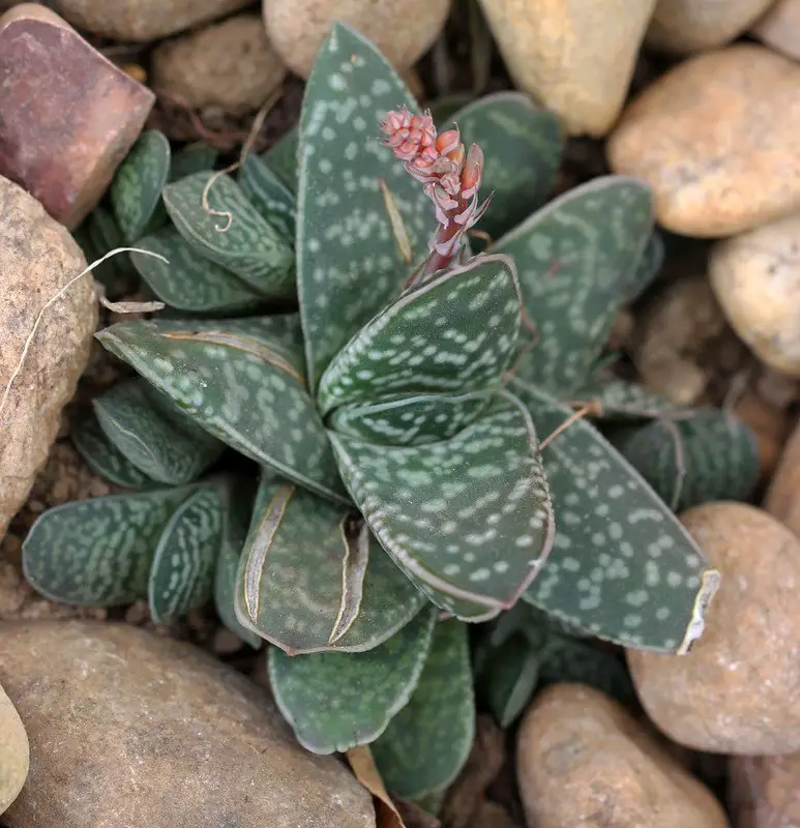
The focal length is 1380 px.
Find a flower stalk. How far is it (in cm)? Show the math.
Pixel: (439, 179)
Edges: (404, 107), (455, 256)
Size in pixels = √((455 − 404)² + (256 − 107)²) = 157 px
Real size ≈ 3.2 cm
Depth = focal length × real size / size in pixels = 1380 × 3.2 / 157 = 28.1 cm
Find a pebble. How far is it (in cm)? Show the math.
Pixel: (219, 66)
Edges: (152, 71), (280, 62)
Size in pixels = √((280 − 152)² + (71 − 62)²) = 128 px
Real size ≈ 3.6 cm
Depth = focal length × real size / size in pixels = 1380 × 3.6 / 128 = 38.8 cm
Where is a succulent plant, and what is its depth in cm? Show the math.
Pixel: (386, 418)
Edges: (329, 35), (464, 760)
Size in pixels = √((464 − 329)² + (760 − 35)²) = 737 px
Real size ≈ 18.1 cm
Depth = focal length × real size / size in pixels = 1380 × 18.1 / 737 = 33.9 cm
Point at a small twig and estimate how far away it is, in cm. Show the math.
Pixel: (239, 160)
Edges: (211, 214), (278, 87)
Size in pixels = √((278 − 211)² + (214 − 87)²) = 144 px
Real size ≈ 4.0 cm
Depth = focal length × real size / size in pixels = 1380 × 4.0 / 144 = 38.3 cm
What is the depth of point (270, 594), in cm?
31.7
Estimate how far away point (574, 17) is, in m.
0.37
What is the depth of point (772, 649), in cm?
35.1
